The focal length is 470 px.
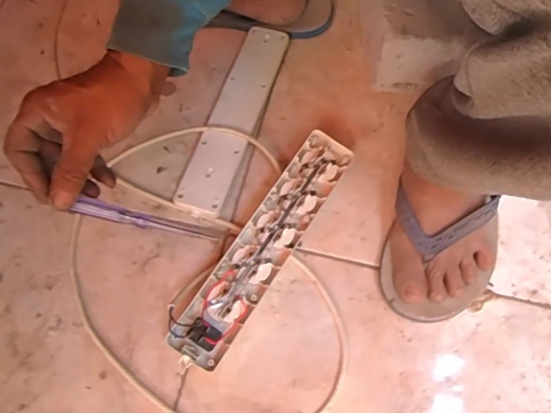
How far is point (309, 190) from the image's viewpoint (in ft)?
1.65

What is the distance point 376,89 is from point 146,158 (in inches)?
11.44

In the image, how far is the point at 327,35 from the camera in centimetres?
63.2

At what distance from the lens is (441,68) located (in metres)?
0.54

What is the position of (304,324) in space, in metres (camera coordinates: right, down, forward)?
(0.030, 0.121, 0.477)

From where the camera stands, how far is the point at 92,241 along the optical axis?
0.51 metres

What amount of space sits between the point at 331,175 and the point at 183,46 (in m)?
0.22

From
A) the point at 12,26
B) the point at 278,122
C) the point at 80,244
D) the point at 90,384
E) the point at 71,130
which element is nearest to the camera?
the point at 71,130

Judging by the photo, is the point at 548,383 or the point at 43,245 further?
the point at 43,245

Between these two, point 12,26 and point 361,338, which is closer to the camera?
point 361,338

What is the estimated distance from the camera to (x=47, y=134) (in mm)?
368

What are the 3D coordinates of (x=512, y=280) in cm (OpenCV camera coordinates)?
(25.1, 7.9, 49.7)

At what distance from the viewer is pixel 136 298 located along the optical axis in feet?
1.58

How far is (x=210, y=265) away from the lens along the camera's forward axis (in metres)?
0.49

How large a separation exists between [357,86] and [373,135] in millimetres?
75

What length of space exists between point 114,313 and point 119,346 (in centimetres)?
3.3

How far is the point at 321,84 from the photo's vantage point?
1.971 ft

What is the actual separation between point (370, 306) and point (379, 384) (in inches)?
2.99

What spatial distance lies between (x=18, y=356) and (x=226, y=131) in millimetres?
318

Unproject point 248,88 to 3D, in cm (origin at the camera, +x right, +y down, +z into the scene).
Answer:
(-3.3, -14.5, 57.3)

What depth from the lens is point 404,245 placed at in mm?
481

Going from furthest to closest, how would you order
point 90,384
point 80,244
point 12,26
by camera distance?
1. point 12,26
2. point 80,244
3. point 90,384

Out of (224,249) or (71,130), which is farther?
(224,249)
